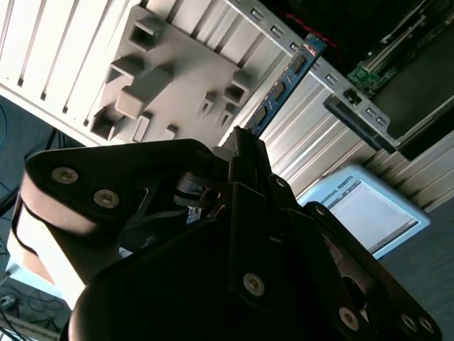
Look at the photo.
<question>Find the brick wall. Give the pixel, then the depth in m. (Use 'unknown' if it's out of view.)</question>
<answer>unknown</answer>
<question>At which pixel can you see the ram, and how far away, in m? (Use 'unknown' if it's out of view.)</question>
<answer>x=284, y=81, 0.157 m</answer>
